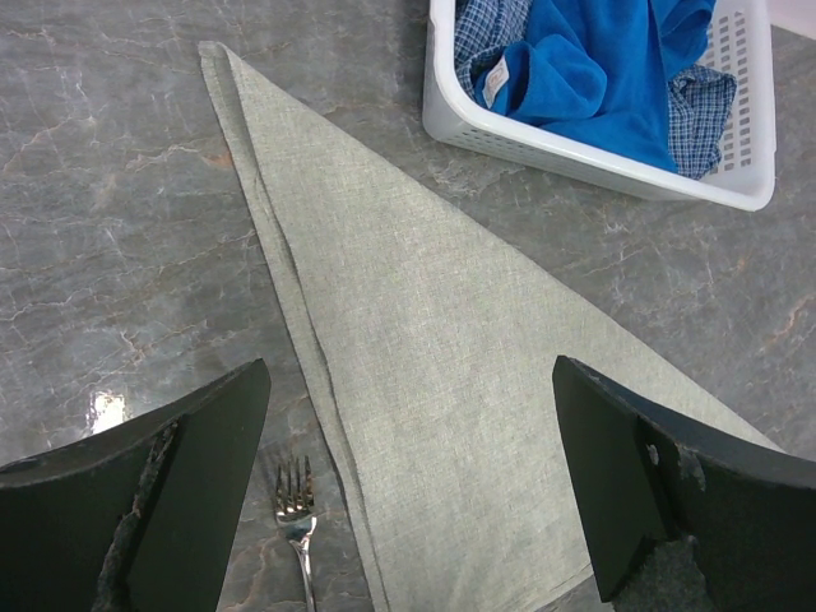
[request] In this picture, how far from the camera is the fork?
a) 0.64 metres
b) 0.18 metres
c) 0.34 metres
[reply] c) 0.34 metres
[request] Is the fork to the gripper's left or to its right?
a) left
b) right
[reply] a) left
